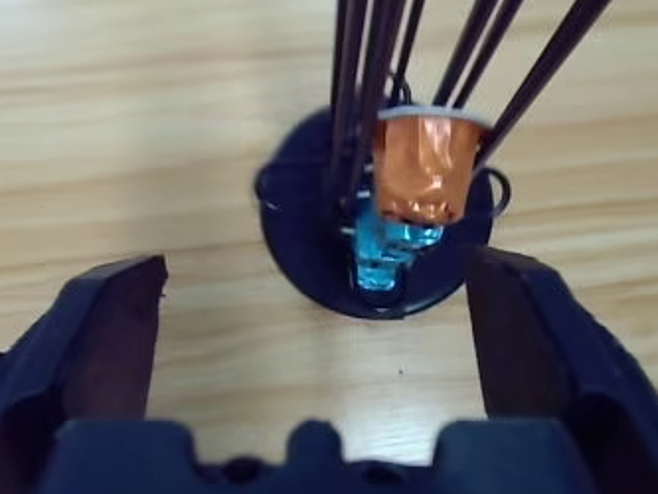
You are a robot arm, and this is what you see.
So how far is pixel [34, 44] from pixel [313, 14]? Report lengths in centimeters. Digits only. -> 14.4
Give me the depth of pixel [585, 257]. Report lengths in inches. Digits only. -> 11.2
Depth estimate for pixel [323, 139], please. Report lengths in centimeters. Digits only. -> 28.5
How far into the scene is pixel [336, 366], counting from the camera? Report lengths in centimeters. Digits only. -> 26.7
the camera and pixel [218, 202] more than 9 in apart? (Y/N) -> Y
